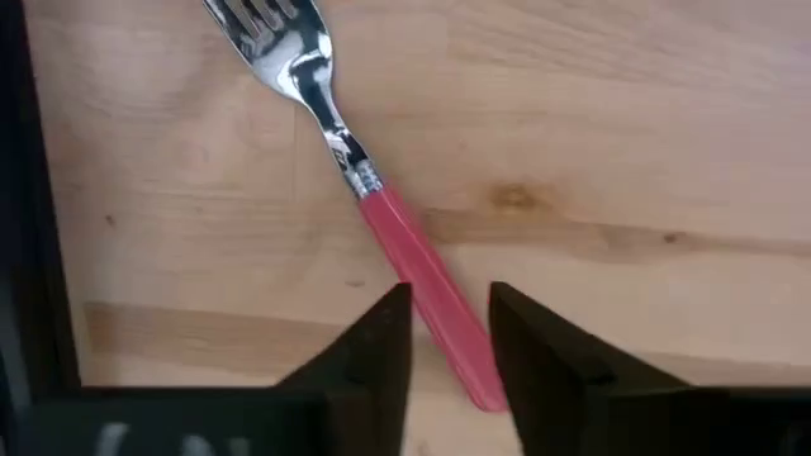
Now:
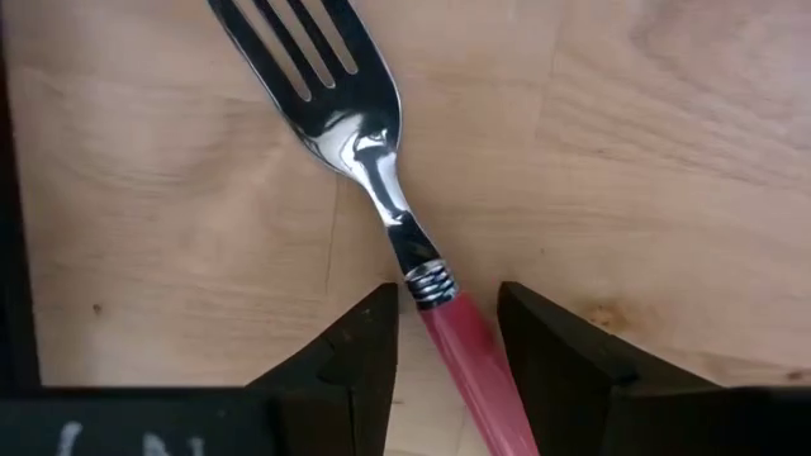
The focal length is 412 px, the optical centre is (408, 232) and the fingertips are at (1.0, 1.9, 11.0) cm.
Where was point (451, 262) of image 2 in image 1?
[378, 160]
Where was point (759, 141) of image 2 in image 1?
[617, 46]
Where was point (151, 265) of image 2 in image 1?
[153, 179]
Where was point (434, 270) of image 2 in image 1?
[364, 168]
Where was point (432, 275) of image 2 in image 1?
[364, 172]
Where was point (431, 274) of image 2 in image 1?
[363, 171]
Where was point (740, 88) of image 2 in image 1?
[597, 4]
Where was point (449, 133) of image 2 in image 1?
[372, 54]
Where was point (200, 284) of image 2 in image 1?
[194, 192]
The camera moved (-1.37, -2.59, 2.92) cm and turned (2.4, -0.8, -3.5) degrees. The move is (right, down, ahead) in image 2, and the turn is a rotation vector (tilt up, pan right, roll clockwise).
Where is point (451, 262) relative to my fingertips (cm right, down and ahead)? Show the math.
In image 1: (378, 160)
Lens distortion: small
Corrected for the turn = (378, 160) rotated by (-2.4, 0.8, 3.5) degrees = (388, 176)
Disparity in y = 176 - 262 = -86 px
Pixels from centre = 176 - 232 = -56 px
Depth = (focal length × move down - pixels from centre × move ahead) / disparity = (412 × (-2.59) - (-56) × 2.92) / (-86) = (-1067.08 - (-163.52)) / (-86) = -903.56 / (-86) = 10.5 cm
Right of the camera = (x - centre x) × depth / focal length = (451 - 408) × 10.5 / 412 = 1.1 cm
Down from the camera = (y - centre y) × depth / focal length = (262 - 232) × 10.5 / 412 = 0.8 cm
From the fingertips = (right, down, depth) - fingertips = (1.1, 0.8, 10.5) - (1.0, 1.9, 11.0) = (0.1, -1.1, -0.5) cm
Between the fingers? maybe
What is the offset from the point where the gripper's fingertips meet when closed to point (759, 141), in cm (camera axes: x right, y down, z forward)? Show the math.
In image 1: (617, 46)
Lens distortion: small
Corrected for the turn = (617, 46) rotated by (-2.4, 0.8, 3.5) degrees = (631, 78)
Disparity in x = 631 - 759 = -128 px
Pixels from centre = 631 - 408 = 223 px
Depth = (focal length × move right - pixels from centre × move ahead) / disparity = (412 × (-1.37) - 223 × 2.92) / (-128) = (-564.44 - 651.16) / (-128) = -1215.6 / (-128) = 9.5 cm
Right of the camera = (x - centre x) × depth / focal length = (759 - 408) × 9.5 / 412 = 8.1 cm
Down from the camera = (y - centre y) × depth / focal length = (141 - 232) × 9.5 / 412 = -2.1 cm
From the fingertips = (right, down, depth) - fingertips = (8.1, -2.1, 9.5) - (1.0, 1.9, 11.0) = (7.1, -4.0, -1.5) cm
Between the fingers? no
